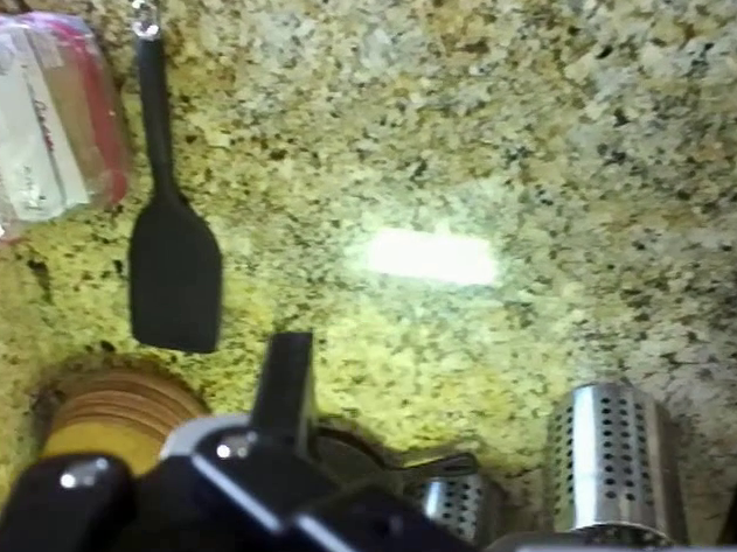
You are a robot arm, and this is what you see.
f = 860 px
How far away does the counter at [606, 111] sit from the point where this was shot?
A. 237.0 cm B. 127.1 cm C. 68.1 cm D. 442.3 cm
C
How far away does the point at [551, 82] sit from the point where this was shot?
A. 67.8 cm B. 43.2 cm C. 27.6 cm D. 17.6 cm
A
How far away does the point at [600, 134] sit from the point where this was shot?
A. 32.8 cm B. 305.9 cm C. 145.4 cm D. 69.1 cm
D
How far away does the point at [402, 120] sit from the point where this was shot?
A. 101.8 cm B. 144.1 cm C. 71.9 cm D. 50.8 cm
C
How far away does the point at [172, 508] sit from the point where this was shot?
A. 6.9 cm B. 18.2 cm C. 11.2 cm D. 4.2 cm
C
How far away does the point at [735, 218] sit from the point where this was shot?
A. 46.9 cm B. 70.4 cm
B
